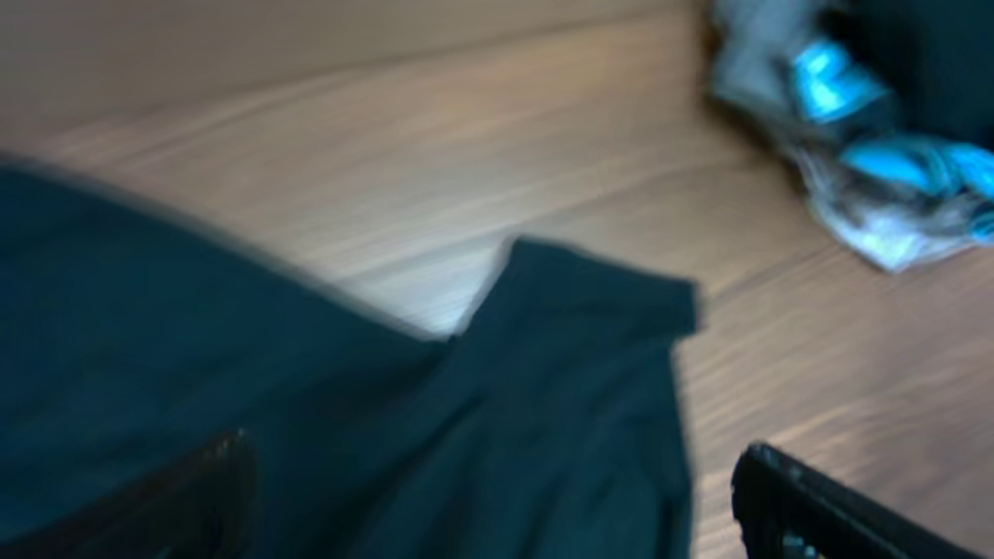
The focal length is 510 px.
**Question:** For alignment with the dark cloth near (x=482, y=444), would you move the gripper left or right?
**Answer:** Left

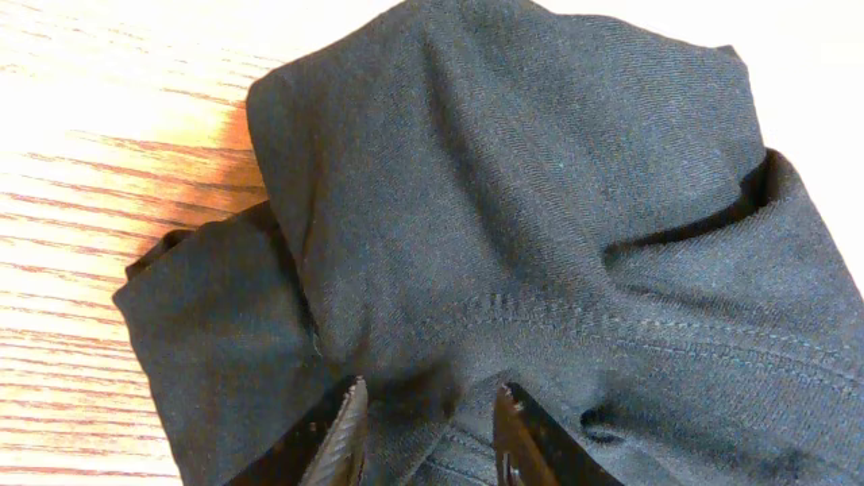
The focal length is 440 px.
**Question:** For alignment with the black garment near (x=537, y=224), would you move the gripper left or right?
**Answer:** Right

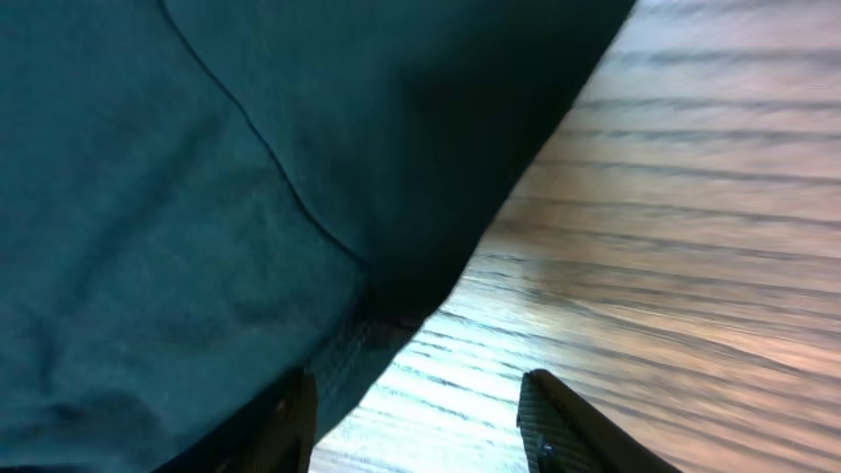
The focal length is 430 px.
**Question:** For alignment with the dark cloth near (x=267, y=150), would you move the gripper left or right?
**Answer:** Left

